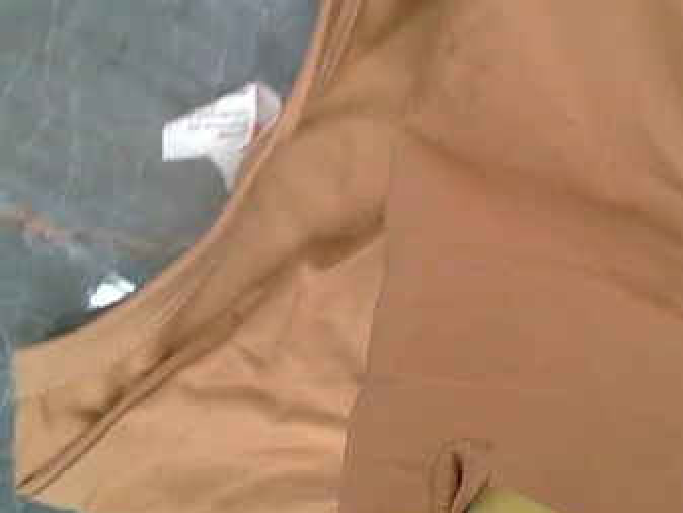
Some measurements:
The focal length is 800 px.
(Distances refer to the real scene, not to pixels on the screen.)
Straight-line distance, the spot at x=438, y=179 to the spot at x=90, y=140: ninety-eight millimetres.
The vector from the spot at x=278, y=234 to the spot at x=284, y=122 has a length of thirty-two millimetres.
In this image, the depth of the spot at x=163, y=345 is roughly two hundred forty-two millimetres.
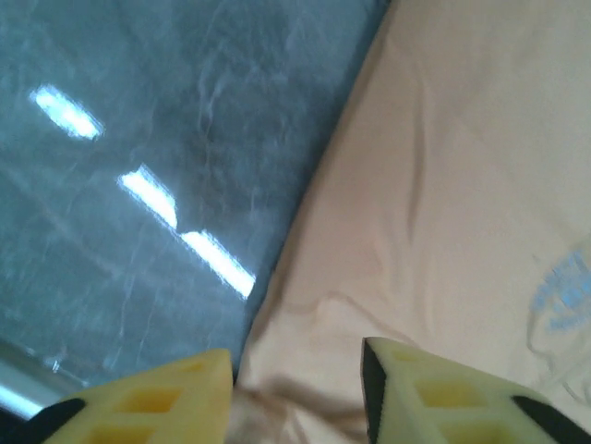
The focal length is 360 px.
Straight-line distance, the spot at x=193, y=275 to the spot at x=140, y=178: forty millimetres.
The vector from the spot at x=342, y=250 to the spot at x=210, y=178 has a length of fifty-six millimetres.
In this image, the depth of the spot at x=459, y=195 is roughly one hundred thirty-five millimetres.
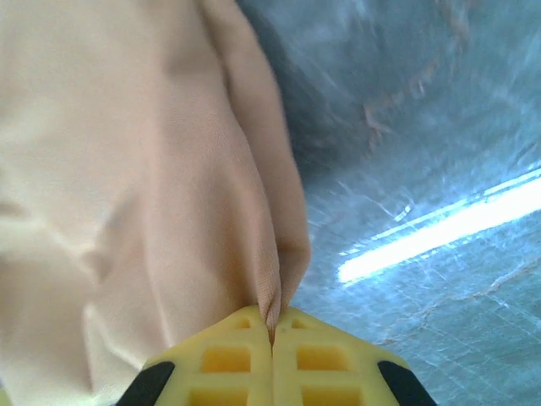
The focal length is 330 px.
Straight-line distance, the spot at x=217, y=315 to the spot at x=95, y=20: one hundred five millimetres.
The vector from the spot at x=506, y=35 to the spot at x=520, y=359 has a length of one hundred thirteen millimetres.
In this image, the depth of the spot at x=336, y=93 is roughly ninety-seven millimetres.
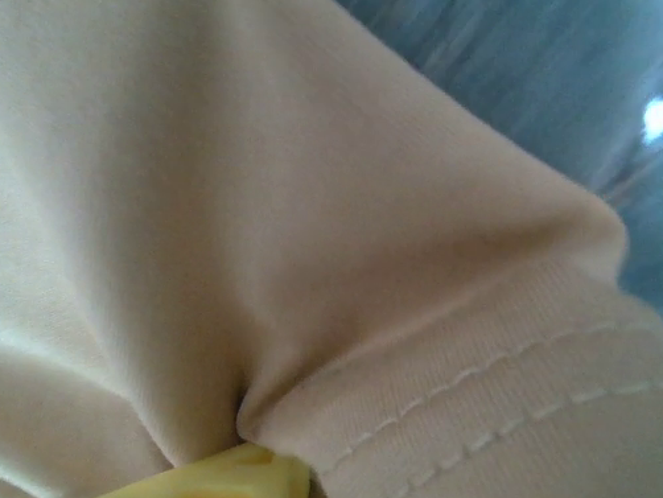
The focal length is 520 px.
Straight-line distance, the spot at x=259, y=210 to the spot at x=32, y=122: twenty-eight millimetres.
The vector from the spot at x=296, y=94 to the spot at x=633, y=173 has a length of thirty-seven millimetres.
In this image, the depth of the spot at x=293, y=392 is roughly seventy-one millimetres.
